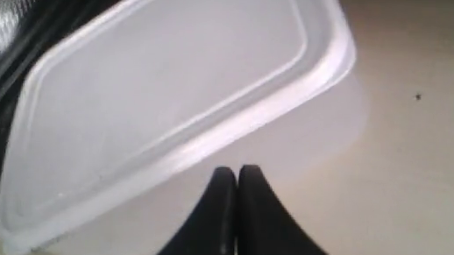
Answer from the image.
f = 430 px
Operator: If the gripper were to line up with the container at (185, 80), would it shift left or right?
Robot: Left
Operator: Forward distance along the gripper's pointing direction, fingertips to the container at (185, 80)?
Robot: About 0.084 m
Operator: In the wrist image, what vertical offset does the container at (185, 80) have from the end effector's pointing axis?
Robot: Up by 0.004 m
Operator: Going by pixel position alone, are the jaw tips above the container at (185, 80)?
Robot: No
